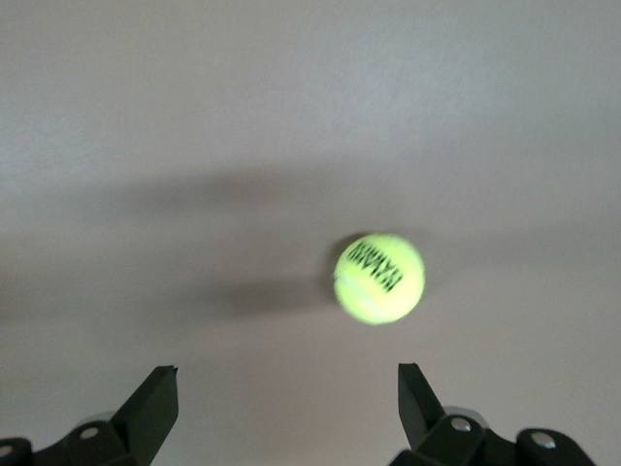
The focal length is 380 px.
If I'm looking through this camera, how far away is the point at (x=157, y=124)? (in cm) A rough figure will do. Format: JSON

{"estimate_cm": 29}

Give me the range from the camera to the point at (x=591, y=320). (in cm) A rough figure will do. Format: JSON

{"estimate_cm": 33}

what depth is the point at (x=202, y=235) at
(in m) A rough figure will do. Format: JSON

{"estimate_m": 0.31}

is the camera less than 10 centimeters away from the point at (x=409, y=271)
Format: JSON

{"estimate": false}

